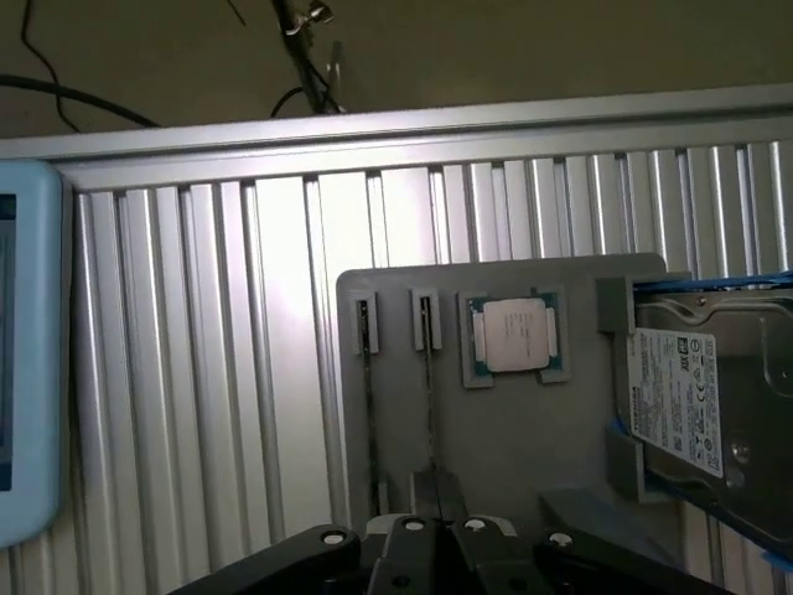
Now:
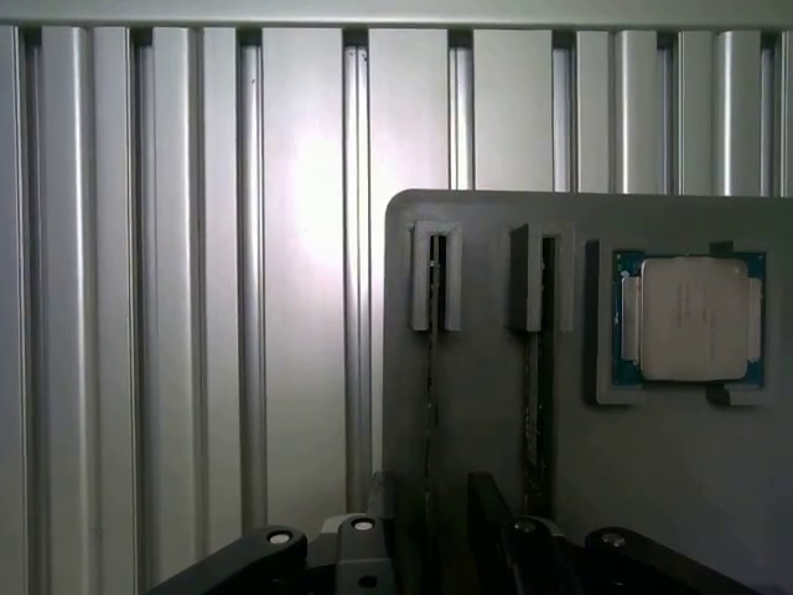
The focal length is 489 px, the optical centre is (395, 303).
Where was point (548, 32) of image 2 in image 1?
[425, 168]
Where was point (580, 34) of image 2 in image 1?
[445, 167]
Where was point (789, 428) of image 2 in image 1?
[587, 393]
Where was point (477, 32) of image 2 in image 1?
[383, 172]
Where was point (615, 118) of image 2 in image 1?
[470, 215]
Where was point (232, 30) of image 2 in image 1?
[237, 183]
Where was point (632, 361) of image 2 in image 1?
[483, 361]
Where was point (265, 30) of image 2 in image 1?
[257, 181]
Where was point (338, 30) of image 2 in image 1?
[300, 177]
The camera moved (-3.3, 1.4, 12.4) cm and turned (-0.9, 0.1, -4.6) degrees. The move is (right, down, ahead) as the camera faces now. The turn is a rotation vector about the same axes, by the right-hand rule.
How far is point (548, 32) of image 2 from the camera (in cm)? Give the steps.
Match in image 1: (425, 168)
Lens distortion: small
Corrected for the turn = (425, 168) rotated by (0.9, -0.1, 4.6) degrees = (435, 163)
Shift in y = 163 - 32 = 131 px
Pixels from centre = 163 - 303 = -140 px
Depth = (focal length * move down - pixels from centre * move ahead) / shift = (489 * 1.4 - (-140) * 12.4) / 131 = (684.6 - (-1736)) / 131 = 2420.6 / 131 = 18.5 cm
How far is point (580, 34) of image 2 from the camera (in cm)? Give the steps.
Match in image 1: (445, 167)
Lens distortion: small
Corrected for the turn = (445, 167) rotated by (0.9, -0.1, 4.6) degrees = (455, 163)
Shift in y = 163 - 34 = 129 px
Pixels from centre = 163 - 303 = -140 px
Depth = (focal length * move down - pixels from centre * move ahead) / shift = (489 * 1.4 - (-140) * 12.4) / 129 = (684.6 - (-1736)) / 129 = 2420.6 / 129 = 18.8 cm
